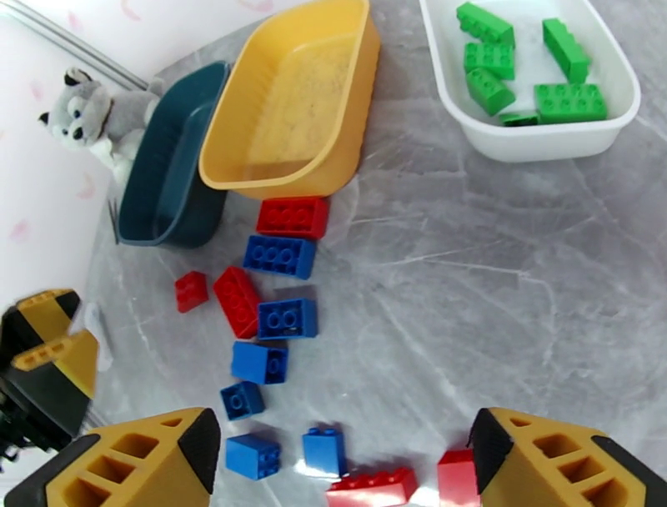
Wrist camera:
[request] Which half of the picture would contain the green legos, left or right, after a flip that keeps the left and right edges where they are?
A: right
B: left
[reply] A
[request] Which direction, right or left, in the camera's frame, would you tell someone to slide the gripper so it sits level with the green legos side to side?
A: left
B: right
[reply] B
